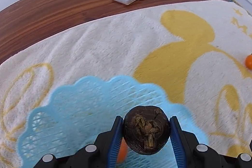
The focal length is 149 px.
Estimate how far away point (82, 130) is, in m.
0.175
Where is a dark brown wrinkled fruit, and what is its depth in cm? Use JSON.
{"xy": [146, 130], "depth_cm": 10.3}
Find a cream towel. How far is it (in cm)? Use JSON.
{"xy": [103, 46], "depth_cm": 26.4}
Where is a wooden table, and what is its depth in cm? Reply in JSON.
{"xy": [51, 5], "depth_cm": 33.4}
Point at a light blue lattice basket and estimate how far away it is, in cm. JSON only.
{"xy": [69, 109], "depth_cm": 16.4}
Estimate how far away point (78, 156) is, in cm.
6.9
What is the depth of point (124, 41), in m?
0.280
